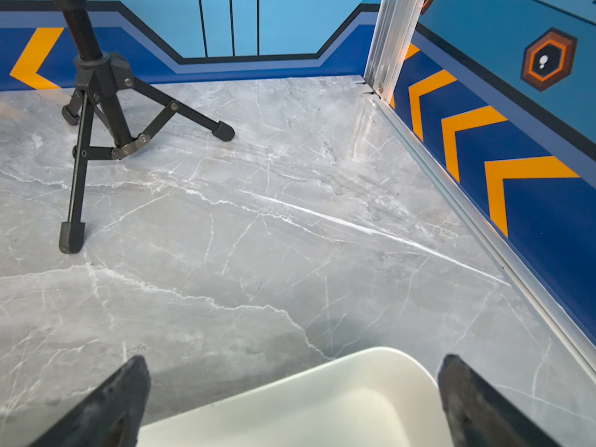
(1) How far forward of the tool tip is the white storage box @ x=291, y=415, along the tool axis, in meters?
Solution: 0.032 meters from the fingertips.
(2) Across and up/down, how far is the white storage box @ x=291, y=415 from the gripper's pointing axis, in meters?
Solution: It's 0.002 meters to the left and 0.080 meters down in the gripper's frame.
